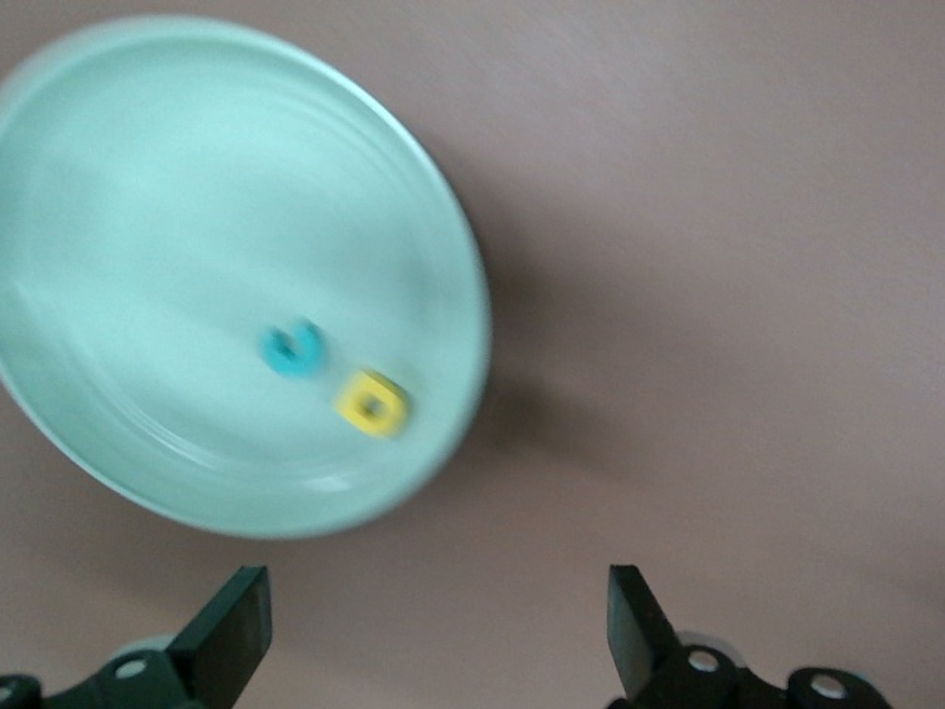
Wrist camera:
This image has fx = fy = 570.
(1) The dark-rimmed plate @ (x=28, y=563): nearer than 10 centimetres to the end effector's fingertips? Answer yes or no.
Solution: I can't answer that: there isn't a dark-rimmed plate in the photo.
